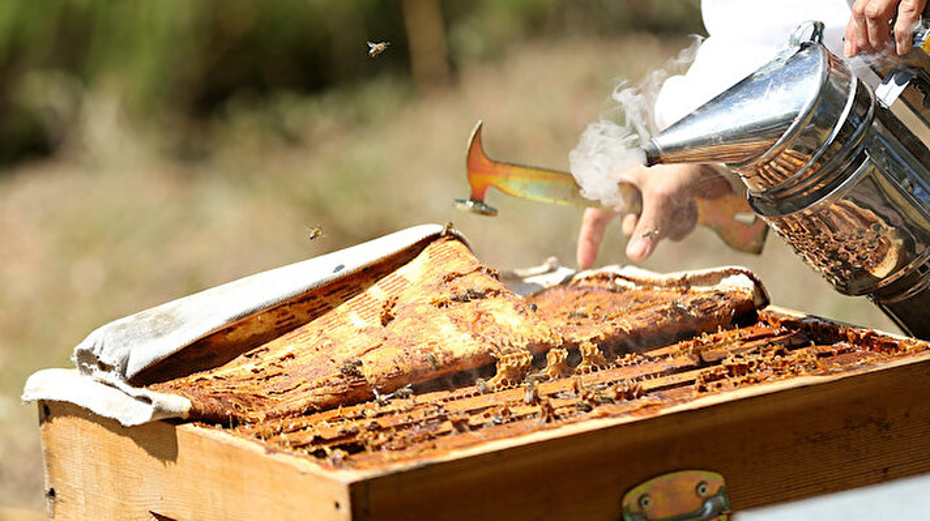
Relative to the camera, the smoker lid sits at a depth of 122 centimeters.
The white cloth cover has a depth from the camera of 126 centimeters.
